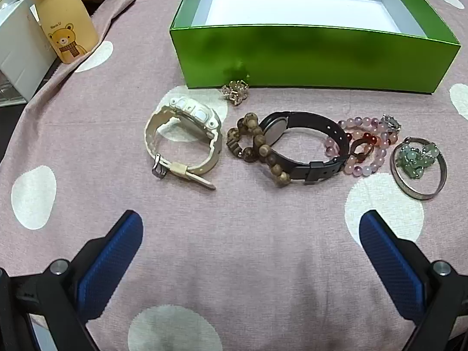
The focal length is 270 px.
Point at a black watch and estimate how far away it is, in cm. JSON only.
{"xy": [277, 122], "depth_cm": 20.2}
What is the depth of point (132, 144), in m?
0.229
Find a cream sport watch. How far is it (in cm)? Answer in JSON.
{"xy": [196, 116], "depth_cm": 19.6}
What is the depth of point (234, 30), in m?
0.201
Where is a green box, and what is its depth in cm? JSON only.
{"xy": [378, 36], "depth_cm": 19.4}
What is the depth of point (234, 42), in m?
0.212
